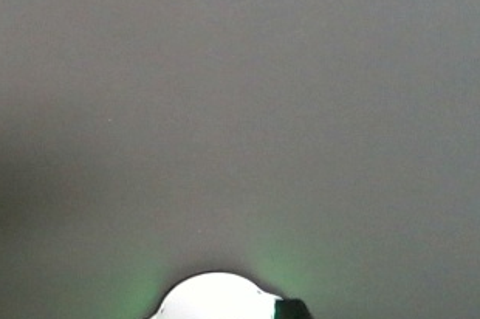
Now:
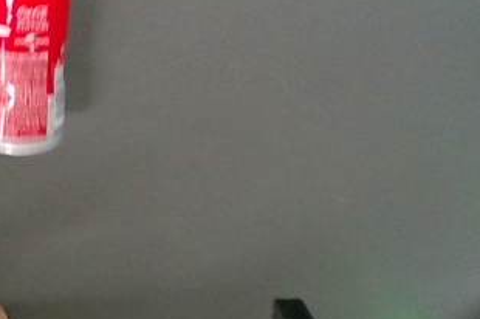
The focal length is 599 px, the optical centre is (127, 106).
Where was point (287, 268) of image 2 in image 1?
[59, 157]
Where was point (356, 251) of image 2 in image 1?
[112, 166]
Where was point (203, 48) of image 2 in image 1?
out of view
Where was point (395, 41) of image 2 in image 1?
[172, 16]
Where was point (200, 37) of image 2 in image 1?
out of view
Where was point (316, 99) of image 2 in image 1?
[109, 35]
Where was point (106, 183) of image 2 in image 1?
out of view
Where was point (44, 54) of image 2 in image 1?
out of view
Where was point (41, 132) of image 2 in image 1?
out of view
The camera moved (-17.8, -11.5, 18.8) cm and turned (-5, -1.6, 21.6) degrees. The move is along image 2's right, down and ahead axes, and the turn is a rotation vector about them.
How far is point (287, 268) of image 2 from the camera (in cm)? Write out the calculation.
In image 1: (59, 157)
Lens distortion: small
With the camera's turn undone = (59, 157) rotated by (5, 1.6, -21.6) degrees = (89, 124)
Shift in x = 89 − 287 = -198 px
Pixels from centre = 89 − 127 = -38 px
Depth = (focal length × move right − pixels from centre × move ahead) ÷ shift = (599 × (-17.8) − (-38) × 18.8) ÷ (-198) = (-10662.2 − (-714.4)) ÷ (-198) = -9947.8 ÷ (-198) = 50.2 cm
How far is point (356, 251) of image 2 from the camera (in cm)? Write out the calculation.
In image 1: (112, 166)
Lens distortion: small
With the camera's turn undone = (112, 166) rotated by (5, 1.6, -21.6) degrees = (142, 113)
Shift in x = 142 − 356 = -214 px
Pixels from centre = 142 − 127 = 15 px
Depth = (focal length × move right − pixels from centre × move ahead) ÷ shift = (599 × (-17.8) − 15 × 18.8) ÷ (-214) = (-10662.2 − 282) ÷ (-214) = -10944.2 ÷ (-214) = 51.1 cm
